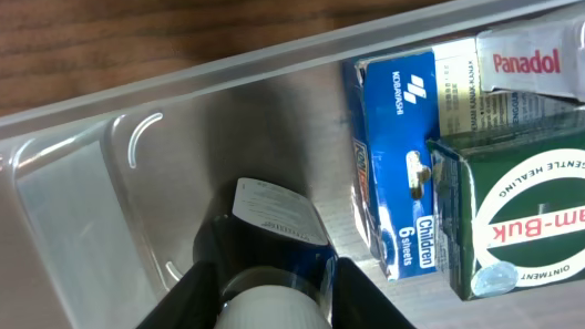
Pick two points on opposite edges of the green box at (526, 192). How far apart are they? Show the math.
Real size ≈ 6.1 cm
Edges: (514, 127), (543, 284)
Size in the image = √((543 − 514)² + (284 − 127)²) = 160 px
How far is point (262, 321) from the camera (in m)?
0.073
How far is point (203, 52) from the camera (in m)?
0.165
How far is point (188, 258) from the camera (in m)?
0.191
